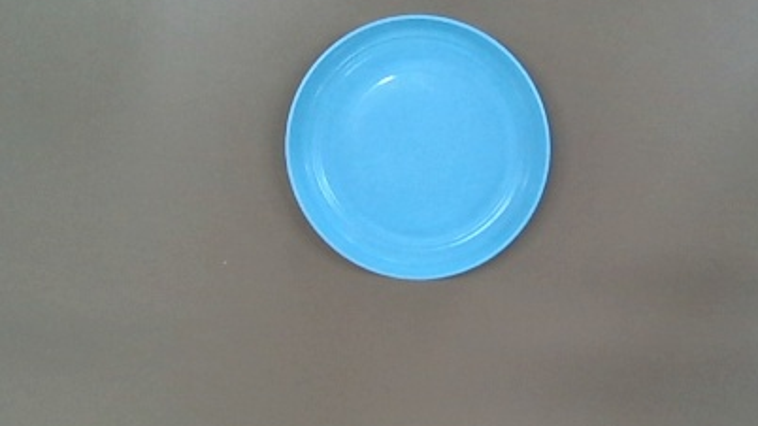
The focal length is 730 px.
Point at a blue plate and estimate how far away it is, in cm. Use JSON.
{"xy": [419, 134], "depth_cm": 56.2}
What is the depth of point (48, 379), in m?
0.617
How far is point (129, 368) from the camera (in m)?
0.614
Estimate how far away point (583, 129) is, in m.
0.565
